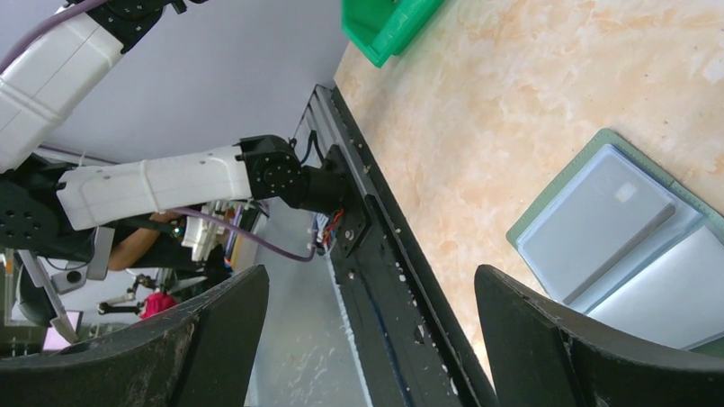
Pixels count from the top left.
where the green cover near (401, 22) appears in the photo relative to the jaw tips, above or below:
Above.
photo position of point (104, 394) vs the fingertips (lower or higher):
Lower.
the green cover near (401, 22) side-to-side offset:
Right 3 centimetres.
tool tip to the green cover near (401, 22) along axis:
38 centimetres.
